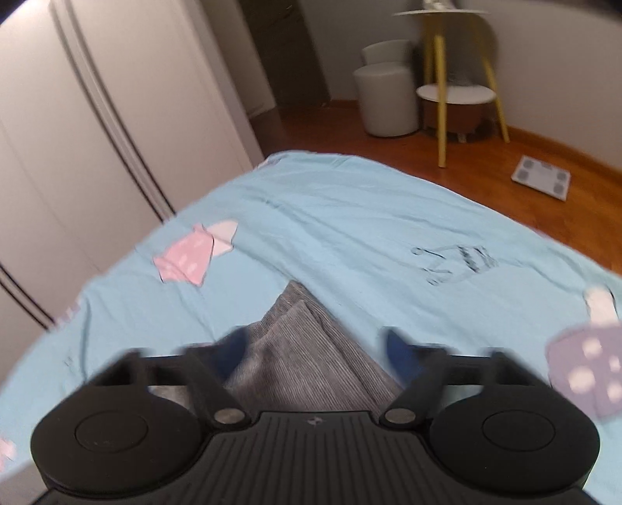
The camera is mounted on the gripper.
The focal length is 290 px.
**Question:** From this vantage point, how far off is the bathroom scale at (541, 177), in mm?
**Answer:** 1048

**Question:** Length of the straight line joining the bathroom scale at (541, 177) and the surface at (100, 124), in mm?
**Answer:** 2070

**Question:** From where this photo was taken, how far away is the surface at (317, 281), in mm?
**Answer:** 227

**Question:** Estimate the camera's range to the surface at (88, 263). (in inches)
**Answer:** 46.3

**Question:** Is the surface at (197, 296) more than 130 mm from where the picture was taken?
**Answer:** yep

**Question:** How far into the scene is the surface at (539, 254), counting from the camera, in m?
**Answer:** 0.164

